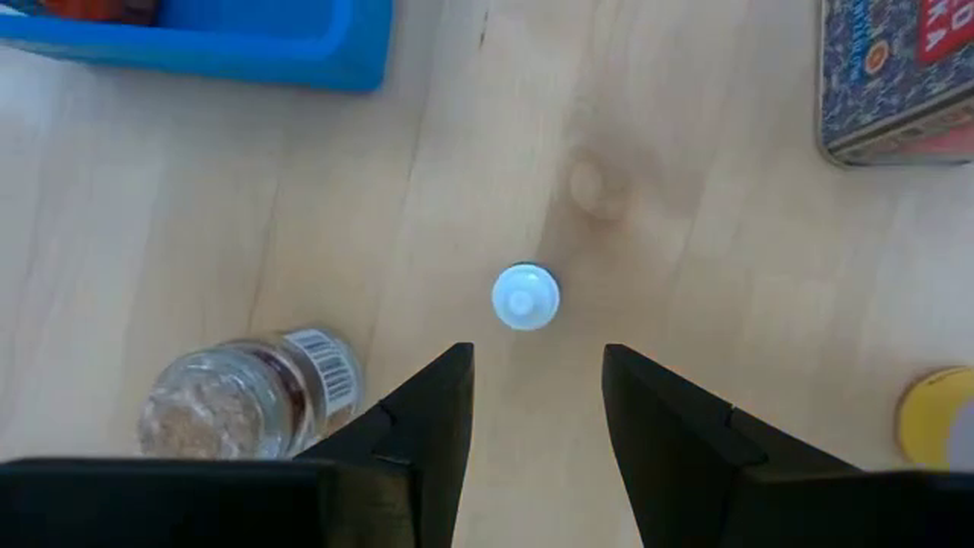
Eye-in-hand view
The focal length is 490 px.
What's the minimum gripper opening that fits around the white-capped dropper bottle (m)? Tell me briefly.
About 0.019 m across.
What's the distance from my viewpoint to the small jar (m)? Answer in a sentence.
Its depth is about 0.122 m.
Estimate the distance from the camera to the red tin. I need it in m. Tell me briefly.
Looks like 0.113 m.
